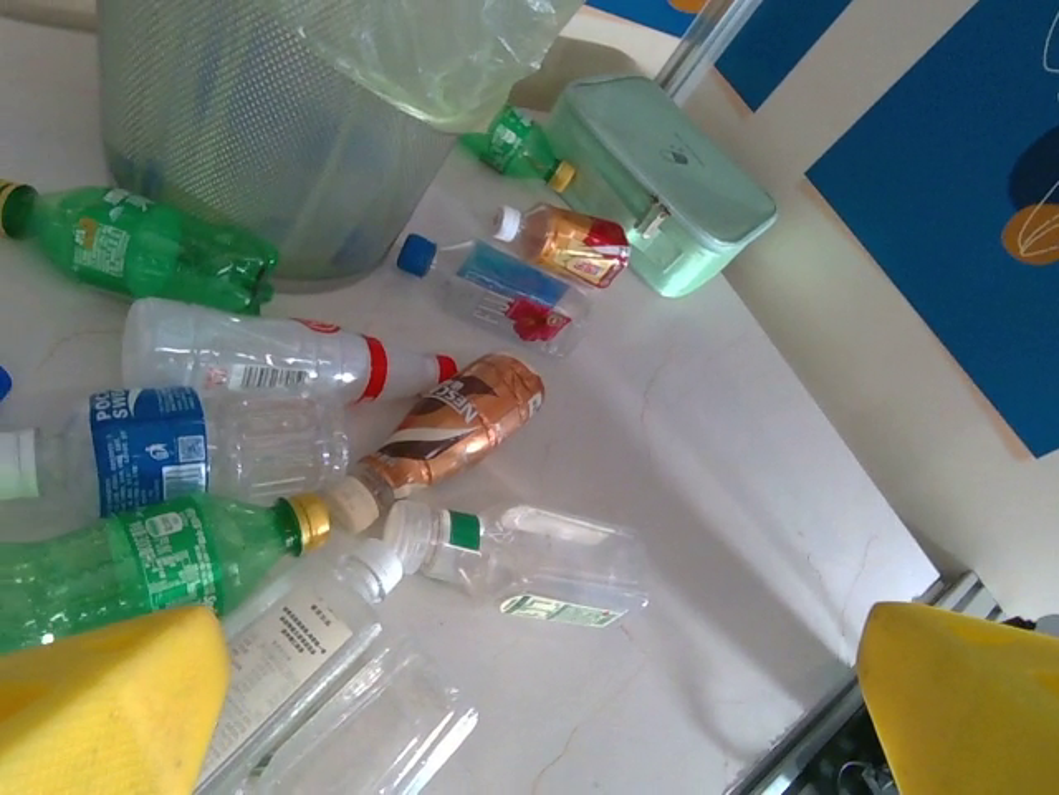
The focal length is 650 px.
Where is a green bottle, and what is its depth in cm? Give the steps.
Location: (134, 247)
Edges: (120, 292), (147, 200)
Apparent size = √((147 − 120)² + (292 − 200)²) = 96 px
Real size ≈ 5.6 cm
Depth = focal length × real size ÷ apparent size = 650 × 5.6 ÷ 96 = 37.9 cm
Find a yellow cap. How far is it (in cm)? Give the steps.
Location: (310, 509)
Edges: (304, 494), (319, 545)
Apparent size = √((319 − 304)² + (545 − 494)²) = 53 px
Real size ≈ 2.8 cm
Depth = focal length × real size ÷ apparent size = 650 × 2.8 ÷ 53 = 34.3 cm
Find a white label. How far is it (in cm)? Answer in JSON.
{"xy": [527, 605], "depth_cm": 38.8}
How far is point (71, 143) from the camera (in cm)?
44.2
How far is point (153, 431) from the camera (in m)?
0.300
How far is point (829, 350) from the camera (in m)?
0.818
